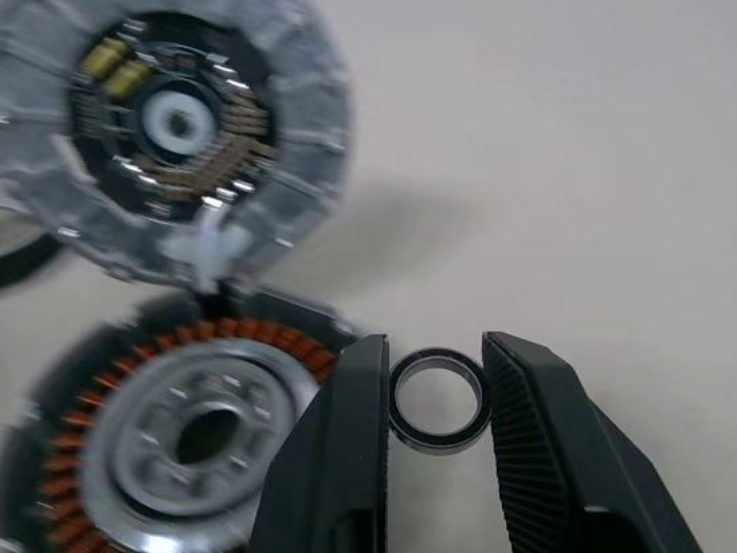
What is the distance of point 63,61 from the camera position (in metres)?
0.14

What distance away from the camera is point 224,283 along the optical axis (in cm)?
16.2

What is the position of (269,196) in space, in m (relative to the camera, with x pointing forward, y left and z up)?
(0.157, 0.029, 0.023)

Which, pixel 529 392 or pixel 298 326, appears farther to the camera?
pixel 298 326

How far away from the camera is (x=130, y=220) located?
0.505ft

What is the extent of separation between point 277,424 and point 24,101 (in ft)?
0.34

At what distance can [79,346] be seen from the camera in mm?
149

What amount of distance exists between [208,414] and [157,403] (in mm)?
14

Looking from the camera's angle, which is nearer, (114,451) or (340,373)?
(340,373)

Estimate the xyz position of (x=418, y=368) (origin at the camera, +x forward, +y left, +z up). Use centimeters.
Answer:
(10.7, -1.0, -1.9)

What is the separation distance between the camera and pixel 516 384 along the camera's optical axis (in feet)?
0.26

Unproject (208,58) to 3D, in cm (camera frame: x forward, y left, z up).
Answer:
(14.4, 4.3, 5.8)

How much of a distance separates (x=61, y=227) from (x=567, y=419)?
14.2 cm

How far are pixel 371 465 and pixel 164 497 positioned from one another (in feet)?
0.27

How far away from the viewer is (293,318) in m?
0.16

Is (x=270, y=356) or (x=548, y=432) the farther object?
(x=270, y=356)

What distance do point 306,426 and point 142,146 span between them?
0.364 ft

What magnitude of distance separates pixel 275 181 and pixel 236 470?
0.08 metres

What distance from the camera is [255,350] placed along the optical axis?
151mm

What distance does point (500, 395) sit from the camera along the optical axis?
8.7 cm

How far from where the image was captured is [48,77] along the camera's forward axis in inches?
5.41
